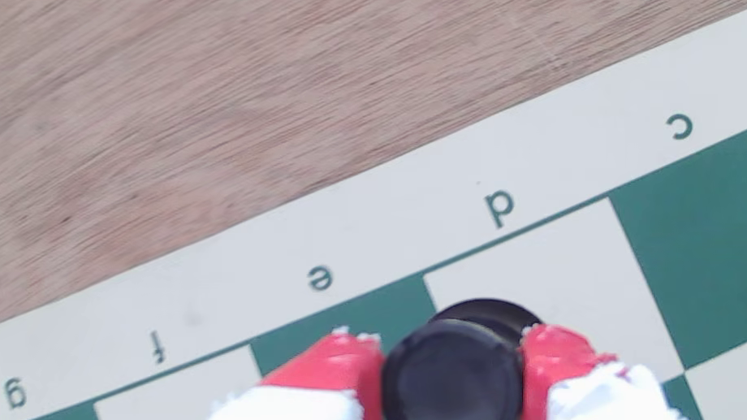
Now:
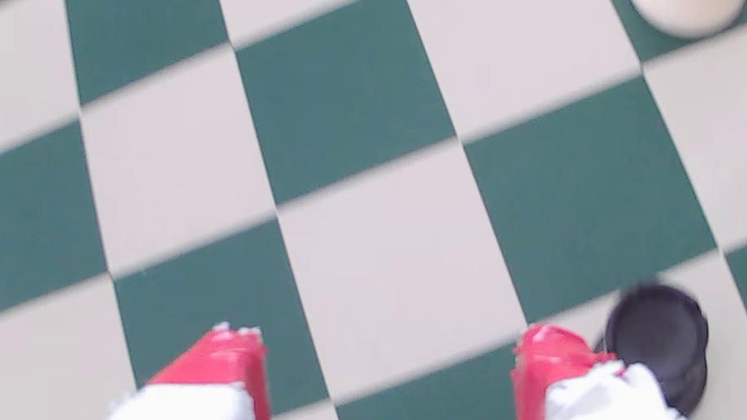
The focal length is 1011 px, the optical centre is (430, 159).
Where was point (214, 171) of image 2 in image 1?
out of view
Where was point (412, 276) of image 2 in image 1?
out of view
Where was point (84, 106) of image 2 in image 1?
out of view
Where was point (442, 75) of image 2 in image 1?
out of view
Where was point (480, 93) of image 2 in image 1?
out of view
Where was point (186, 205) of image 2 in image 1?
out of view
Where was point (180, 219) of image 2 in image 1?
out of view
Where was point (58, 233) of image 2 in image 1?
out of view
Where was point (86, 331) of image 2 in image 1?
out of view
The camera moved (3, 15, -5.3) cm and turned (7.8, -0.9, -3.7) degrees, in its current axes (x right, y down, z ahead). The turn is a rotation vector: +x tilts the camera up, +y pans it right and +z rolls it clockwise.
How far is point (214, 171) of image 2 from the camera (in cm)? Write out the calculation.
Match in image 1: out of view, so can't triangulate
Depth ~ 20.0 cm
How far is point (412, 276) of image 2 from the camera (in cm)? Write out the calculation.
Match in image 1: out of view, so can't triangulate
Depth ~ 18.5 cm
